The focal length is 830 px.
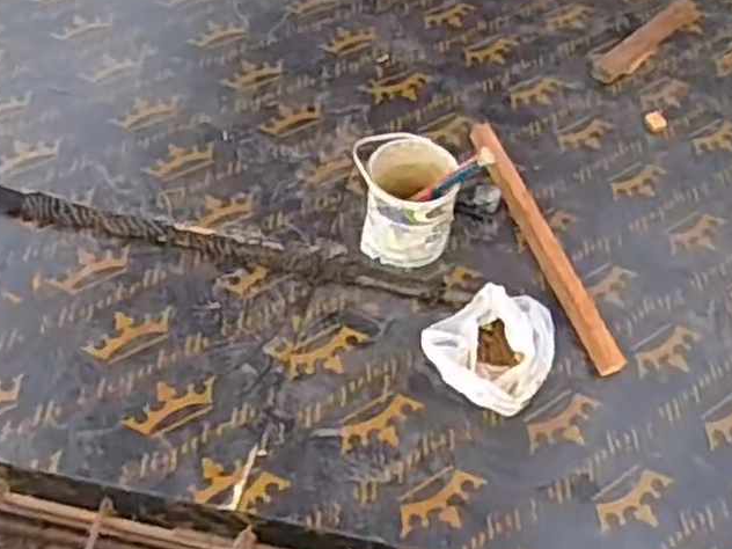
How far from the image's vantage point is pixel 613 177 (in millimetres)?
1922

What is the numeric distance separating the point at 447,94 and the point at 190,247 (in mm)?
775

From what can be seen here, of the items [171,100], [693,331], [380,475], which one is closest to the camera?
[380,475]

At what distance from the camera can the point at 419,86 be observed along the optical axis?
2.086m

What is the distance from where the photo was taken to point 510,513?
55.43 inches

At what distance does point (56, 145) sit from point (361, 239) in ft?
2.464

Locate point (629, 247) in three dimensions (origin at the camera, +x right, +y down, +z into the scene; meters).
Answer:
(0.584, -0.061, 1.800)

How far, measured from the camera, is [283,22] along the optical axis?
2231mm

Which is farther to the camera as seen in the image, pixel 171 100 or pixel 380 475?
pixel 171 100

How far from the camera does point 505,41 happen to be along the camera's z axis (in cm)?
222.4

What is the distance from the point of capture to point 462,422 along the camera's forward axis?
59.62 inches

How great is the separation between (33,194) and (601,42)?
1.489 m

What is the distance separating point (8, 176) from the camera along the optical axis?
1850mm

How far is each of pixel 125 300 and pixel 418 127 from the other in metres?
0.798

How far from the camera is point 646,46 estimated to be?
2.219 metres

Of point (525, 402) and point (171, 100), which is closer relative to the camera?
point (525, 402)

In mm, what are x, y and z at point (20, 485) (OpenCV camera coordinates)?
(-577, 354, 1453)

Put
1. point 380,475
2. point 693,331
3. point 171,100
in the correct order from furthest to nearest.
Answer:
point 171,100
point 693,331
point 380,475

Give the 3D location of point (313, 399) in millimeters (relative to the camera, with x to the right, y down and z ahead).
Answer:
(-91, 226, 1540)

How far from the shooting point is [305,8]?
7.479ft

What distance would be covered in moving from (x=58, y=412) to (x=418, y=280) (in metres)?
0.716

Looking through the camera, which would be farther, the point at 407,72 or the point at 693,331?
the point at 407,72

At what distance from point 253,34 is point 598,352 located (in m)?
1.237
